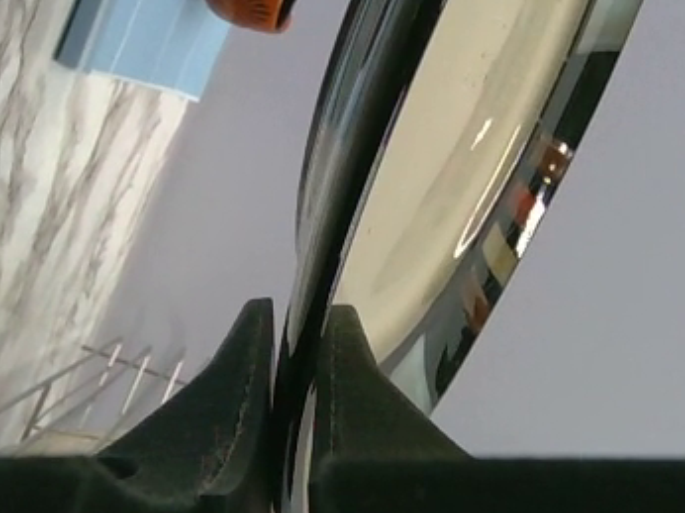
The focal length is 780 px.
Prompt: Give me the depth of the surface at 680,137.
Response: approx. 655 mm

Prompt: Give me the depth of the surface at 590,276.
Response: approx. 675 mm

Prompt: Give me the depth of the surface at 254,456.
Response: approx. 81 mm

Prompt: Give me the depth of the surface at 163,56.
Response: approx. 492 mm

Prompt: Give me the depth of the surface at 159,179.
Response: approx. 664 mm

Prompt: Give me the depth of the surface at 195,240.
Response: approx. 685 mm

